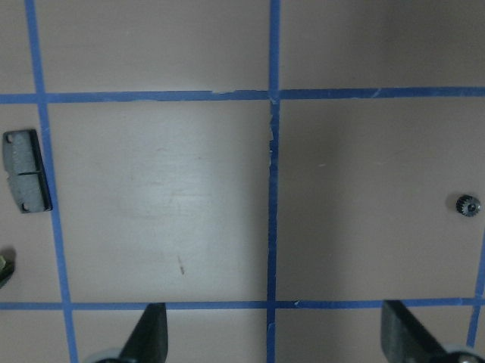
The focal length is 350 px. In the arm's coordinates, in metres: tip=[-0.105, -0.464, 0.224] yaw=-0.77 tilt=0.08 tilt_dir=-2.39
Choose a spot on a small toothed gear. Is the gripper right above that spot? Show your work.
Small toothed gear: at (468, 206)
Where the gripper would land: (257, 196)
Gap right in the image ~ 0.228 m
Gap up in the image ~ -0.016 m
Image right, in the arm's axes = (cos(yaw), sin(yaw)) = (cos(-0.77), sin(-0.77)) = (0.718, -0.696)
Image up, in the arm's axes = (-sin(yaw), cos(yaw)) = (0.696, 0.718)
Move = gap right * image right + gap up * image up = 0.228 * (0.718, -0.696) + (-0.016) * (0.696, 0.718) = (0.153, -0.170) m
Target = tip + move = (-0.105, -0.464) + (0.153, -0.170) = (0.048, -0.634) m
Distance to move = sqrt(0.153**2 + (-0.170)**2) = 0.229 m
Lined up (within 0.02 m)? 0.229 >= 0.02, so no
